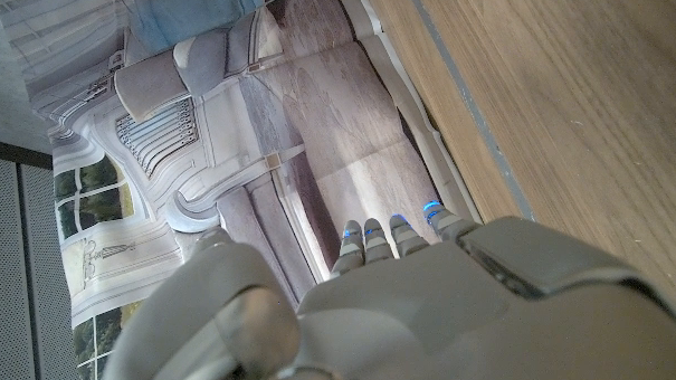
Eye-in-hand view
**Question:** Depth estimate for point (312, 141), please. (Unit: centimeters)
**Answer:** ~42.8 cm.

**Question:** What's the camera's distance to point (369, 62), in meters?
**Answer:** ~0.469 m.

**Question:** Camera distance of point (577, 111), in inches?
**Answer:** ~7.1 in.

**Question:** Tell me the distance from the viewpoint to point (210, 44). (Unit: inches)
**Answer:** ~20.9 in.

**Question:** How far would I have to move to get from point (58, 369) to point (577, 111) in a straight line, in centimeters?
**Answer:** ~164.4 cm.

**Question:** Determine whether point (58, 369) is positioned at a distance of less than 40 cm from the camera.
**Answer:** No.

